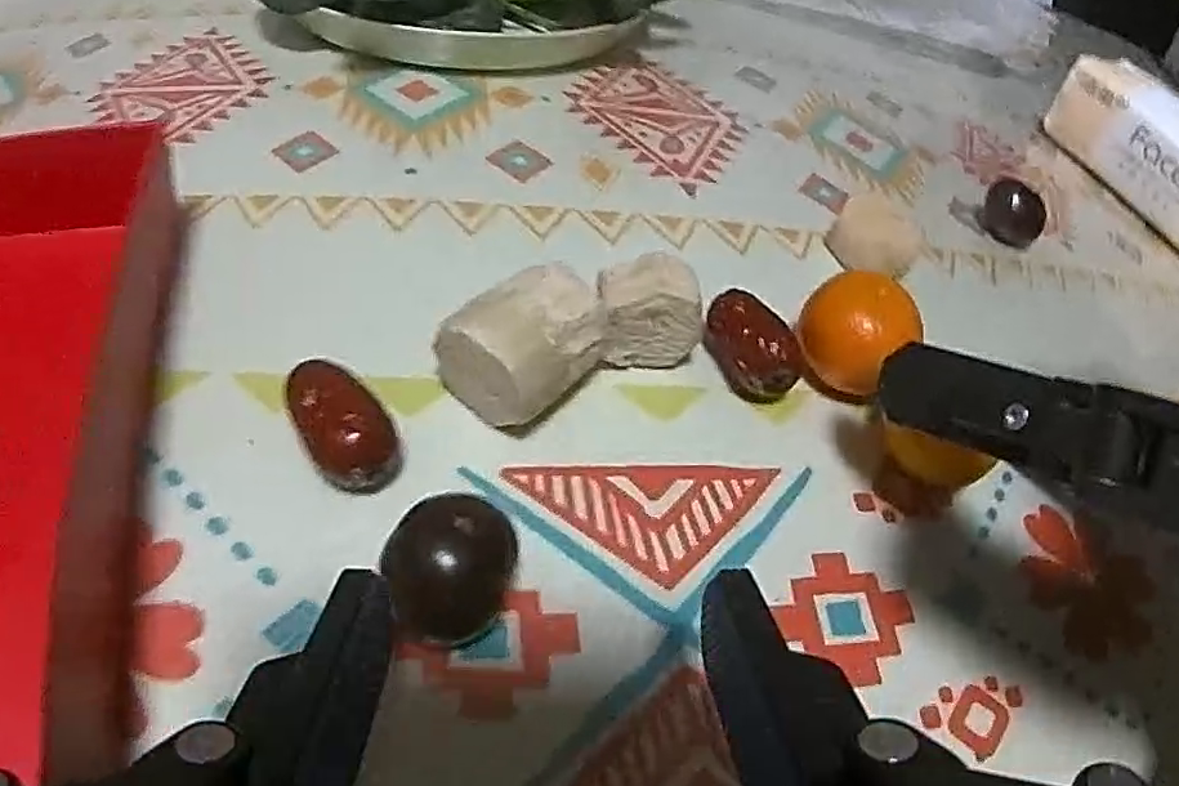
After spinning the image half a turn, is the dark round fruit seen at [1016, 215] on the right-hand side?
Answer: no
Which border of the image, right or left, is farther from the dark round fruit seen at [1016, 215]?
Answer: left
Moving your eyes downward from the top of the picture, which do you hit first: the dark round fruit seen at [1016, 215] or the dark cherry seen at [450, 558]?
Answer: the dark round fruit
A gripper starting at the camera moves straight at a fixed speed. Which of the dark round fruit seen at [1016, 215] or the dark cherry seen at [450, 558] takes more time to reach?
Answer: the dark round fruit
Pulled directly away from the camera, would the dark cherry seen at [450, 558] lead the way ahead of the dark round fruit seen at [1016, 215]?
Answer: no
